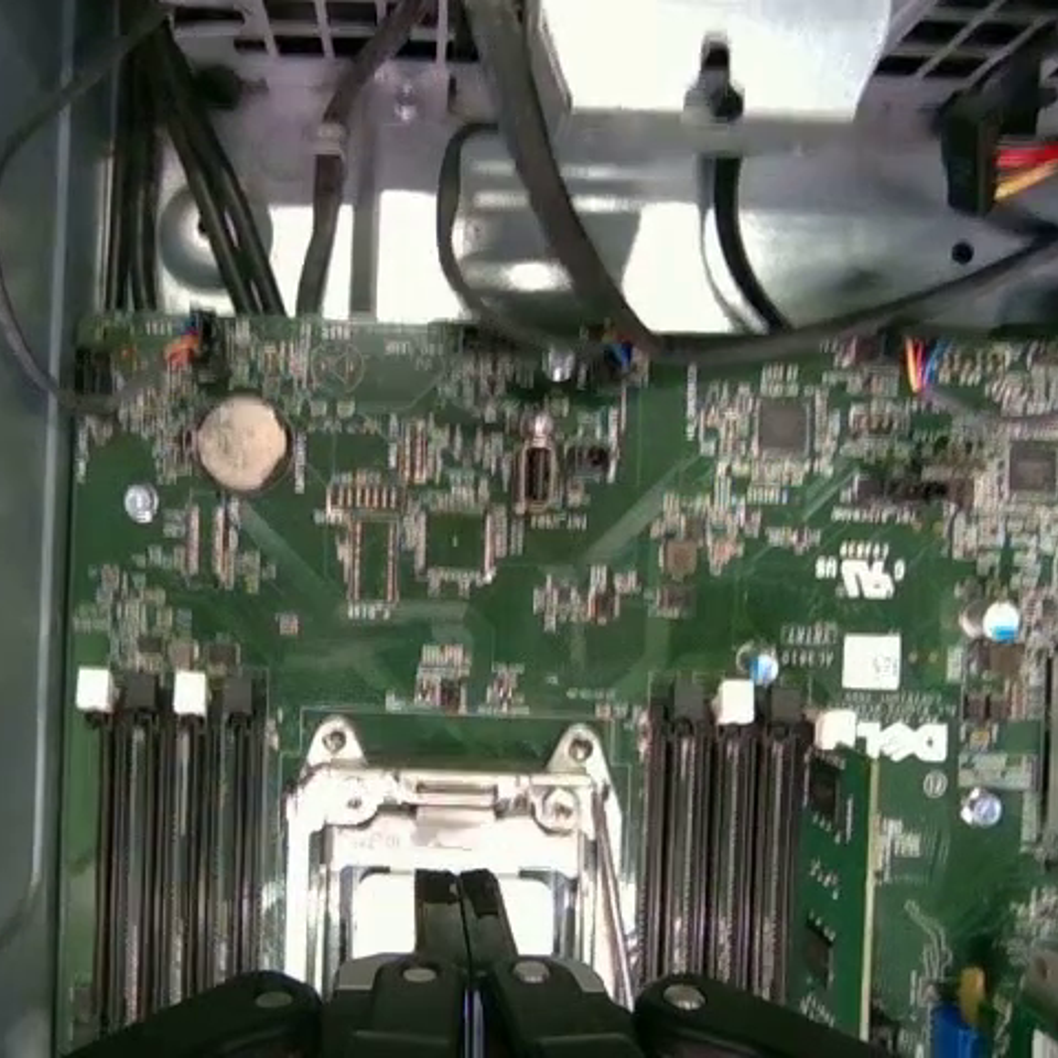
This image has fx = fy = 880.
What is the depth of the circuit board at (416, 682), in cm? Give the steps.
True span ≈ 21.9 cm
Edge pixels: (69, 680), (1048, 688)
Span in the image = sqrt((1048 - 69)^2 + (688 - 680)^2) = 979 px
Distance from the camera = focal length * true span / span in the image = 880 * 21.9 / 979 = 19.7 cm
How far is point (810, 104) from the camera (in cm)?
11.8
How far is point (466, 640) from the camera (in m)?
0.199
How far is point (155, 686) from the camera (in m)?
0.182
